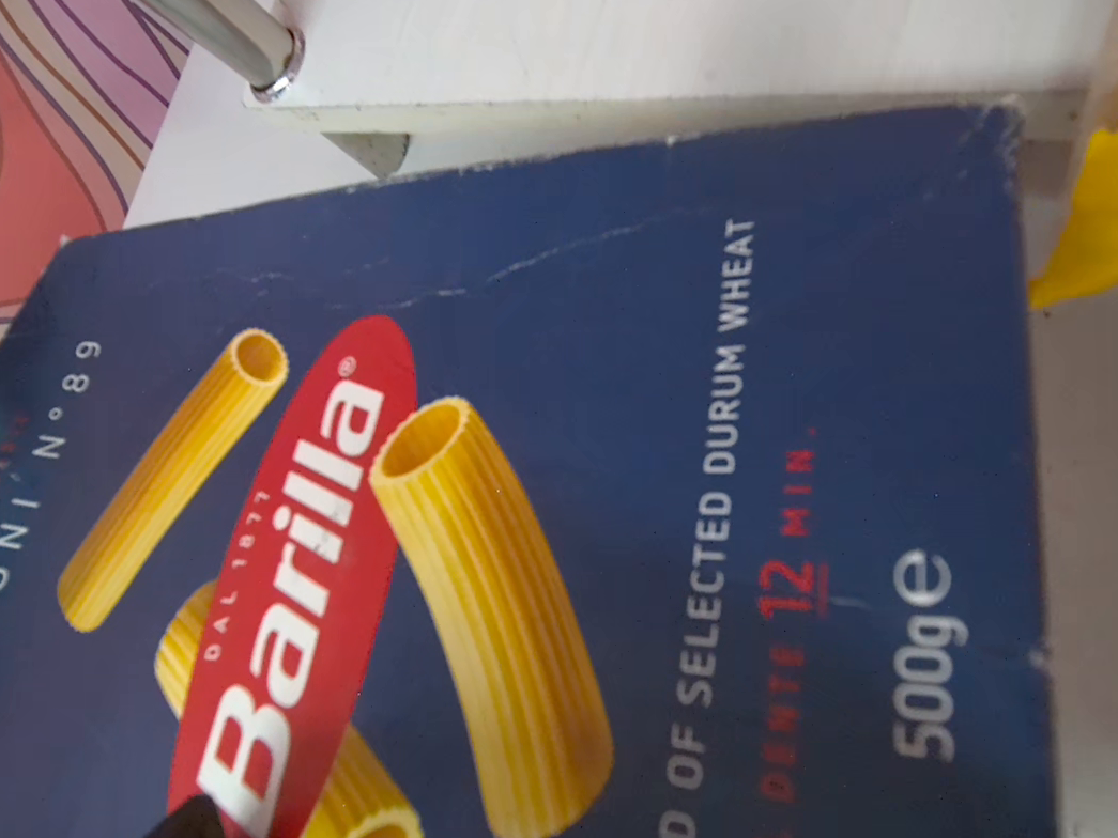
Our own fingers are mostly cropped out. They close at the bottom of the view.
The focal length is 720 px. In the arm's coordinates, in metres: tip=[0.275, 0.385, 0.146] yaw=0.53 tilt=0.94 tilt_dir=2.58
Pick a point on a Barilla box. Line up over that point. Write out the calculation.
Barilla box: at (473, 517)
Going straight down, the gripper lands at: (548, 834)
Error right in the image ≈ -0.003 m
Error up in the image ≈ 0.037 m
Image right, in the arm's axes = (cos(yaw), sin(yaw)) = (cos(0.53), sin(0.53)) = (0.863, 0.506)
Image up, in the arm's axes = (-sin(yaw), cos(yaw)) = (-0.506, 0.863)
Move = error right × image right + error up × image up = -0.003 × (0.863, 0.506) + 0.037 × (-0.506, 0.863) = (-0.021, 0.030) m
Goal = tip + move = (0.275, 0.385) + (-0.021, 0.030) = (0.254, 0.415) m
Distance to move = √((-0.021)² + 0.030²) = 0.037 m
Already lined up (within 0.02 m)? 0.037 ≥ 0.02, so no
